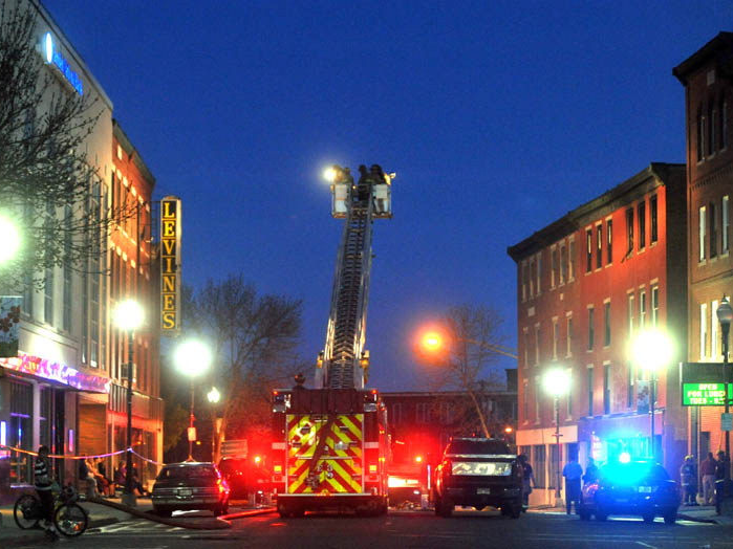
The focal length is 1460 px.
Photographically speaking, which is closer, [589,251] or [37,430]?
[37,430]

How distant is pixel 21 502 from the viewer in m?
28.7

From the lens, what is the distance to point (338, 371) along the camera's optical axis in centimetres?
4028

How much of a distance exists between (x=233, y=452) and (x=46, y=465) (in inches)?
1615

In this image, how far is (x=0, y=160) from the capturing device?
83.0 feet

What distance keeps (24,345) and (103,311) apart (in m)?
14.6

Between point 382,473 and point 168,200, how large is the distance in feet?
94.0

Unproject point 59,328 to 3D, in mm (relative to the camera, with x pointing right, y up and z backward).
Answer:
(-9676, -1701, -46000)

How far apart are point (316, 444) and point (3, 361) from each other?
851 cm

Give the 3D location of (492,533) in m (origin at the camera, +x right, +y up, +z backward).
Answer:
(2.38, -4.90, -27.62)

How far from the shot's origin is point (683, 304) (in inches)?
2214

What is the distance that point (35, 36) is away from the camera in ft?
137

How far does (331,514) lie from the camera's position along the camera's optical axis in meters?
37.5

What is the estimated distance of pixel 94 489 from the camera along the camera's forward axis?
156ft

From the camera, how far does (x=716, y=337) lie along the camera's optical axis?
164 feet

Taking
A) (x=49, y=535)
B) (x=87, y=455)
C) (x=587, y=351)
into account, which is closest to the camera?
(x=49, y=535)

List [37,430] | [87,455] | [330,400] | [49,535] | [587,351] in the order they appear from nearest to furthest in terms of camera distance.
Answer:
[49,535]
[330,400]
[37,430]
[87,455]
[587,351]

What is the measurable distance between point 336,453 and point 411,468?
1435 centimetres

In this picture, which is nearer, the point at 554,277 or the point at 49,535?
the point at 49,535

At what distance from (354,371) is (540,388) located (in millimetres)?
37470

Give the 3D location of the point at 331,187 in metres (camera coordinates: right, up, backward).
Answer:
(-1.12, 2.83, -47.25)

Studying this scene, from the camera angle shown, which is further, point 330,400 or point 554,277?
point 554,277

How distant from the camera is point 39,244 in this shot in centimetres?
2796
